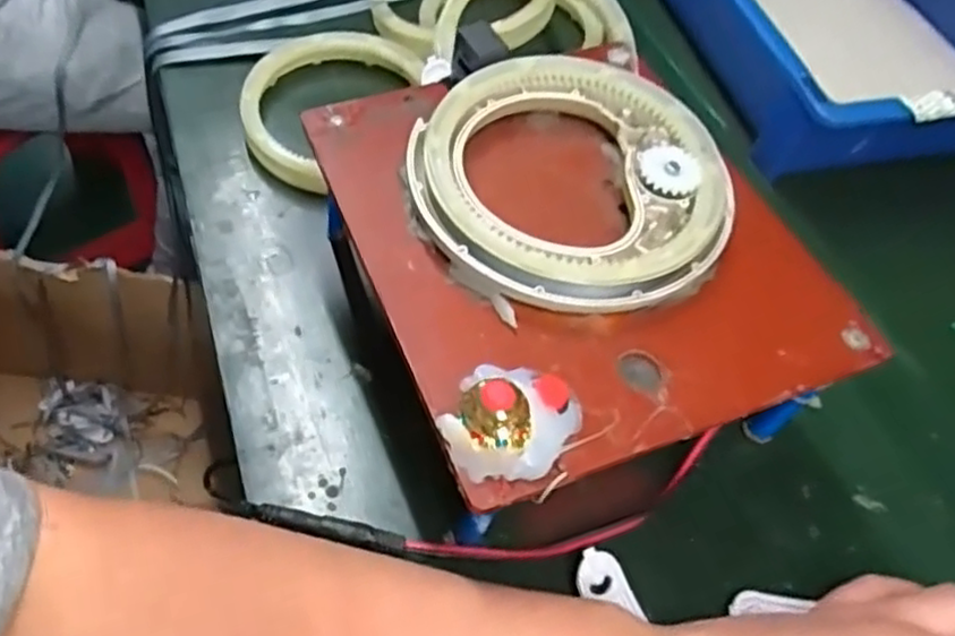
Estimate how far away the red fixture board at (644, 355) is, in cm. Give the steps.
Opposite edges: (461, 493), (879, 329)
Actual span: about 18.6 cm
Apparent span = sqrt((879 - 461)^2 + (493 - 329)^2) = 449 px
Focal length: about 750 px
Depth = focal length * actual span / apparent span = 750 * 18.6 / 449 = 31.1 cm
